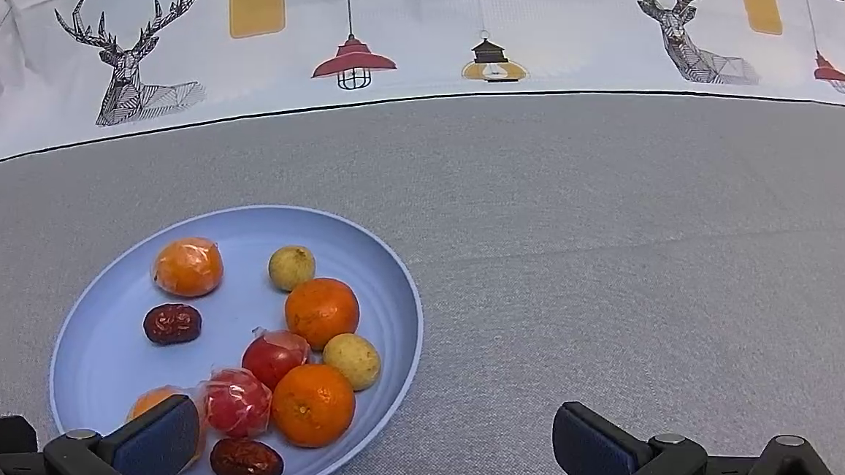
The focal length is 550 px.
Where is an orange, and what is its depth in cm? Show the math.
Pixel: (314, 403)
Edge pixels: (272, 405), (354, 405)
Size in pixels = 354 - 272 = 82 px
True size ≈ 3.6 cm
Distance from the camera = focal length * true size / size in pixels = 550 * 3.6 / 82 = 24.1 cm
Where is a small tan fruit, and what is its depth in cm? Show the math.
Pixel: (350, 354)
Edge pixels: (332, 338), (376, 379)
Size in pixels = sqrt((376 - 332)^2 + (379 - 338)^2) = 60 px
True size ≈ 2.8 cm
Distance from the camera = focal length * true size / size in pixels = 550 * 2.8 / 60 = 25.7 cm
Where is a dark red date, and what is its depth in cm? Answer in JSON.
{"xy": [245, 462], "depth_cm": 21.9}
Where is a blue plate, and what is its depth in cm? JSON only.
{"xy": [103, 357], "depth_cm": 28.1}
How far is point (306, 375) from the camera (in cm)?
23.2
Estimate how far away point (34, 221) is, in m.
0.396
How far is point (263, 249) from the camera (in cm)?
33.3
